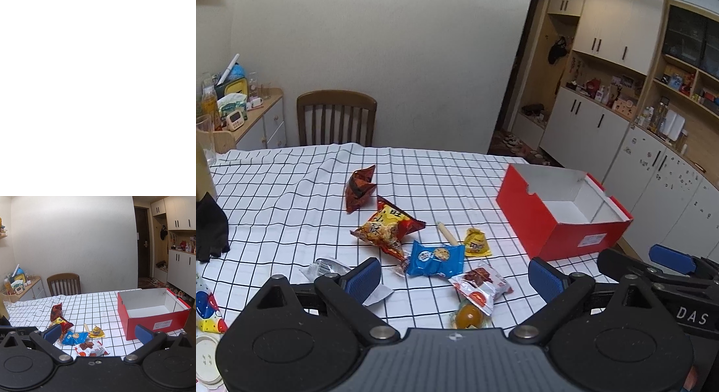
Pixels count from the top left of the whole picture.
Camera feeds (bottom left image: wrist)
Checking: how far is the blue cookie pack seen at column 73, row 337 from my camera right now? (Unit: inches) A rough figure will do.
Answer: 15 inches
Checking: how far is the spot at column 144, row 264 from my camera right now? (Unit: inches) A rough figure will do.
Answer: 118 inches
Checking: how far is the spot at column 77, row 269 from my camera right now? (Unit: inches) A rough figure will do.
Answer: 54 inches
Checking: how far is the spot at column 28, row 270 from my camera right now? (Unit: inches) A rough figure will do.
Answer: 51 inches
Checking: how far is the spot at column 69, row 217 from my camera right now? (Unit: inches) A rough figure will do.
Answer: 43 inches
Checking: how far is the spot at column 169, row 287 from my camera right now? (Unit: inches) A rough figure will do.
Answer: 89 inches
